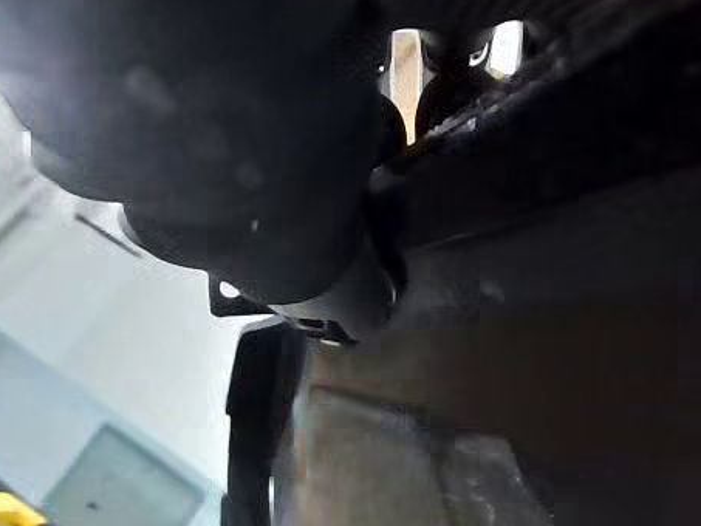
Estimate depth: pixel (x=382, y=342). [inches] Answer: about 4.5 inches
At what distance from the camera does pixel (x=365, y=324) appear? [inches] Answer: about 4.0 inches
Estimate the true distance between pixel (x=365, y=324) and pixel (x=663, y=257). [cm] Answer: about 5.8 centimetres
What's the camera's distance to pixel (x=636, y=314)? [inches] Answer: about 2.5 inches
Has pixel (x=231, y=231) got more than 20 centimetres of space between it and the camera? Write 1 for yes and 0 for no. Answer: 0
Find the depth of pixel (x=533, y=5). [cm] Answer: about 6.7 centimetres
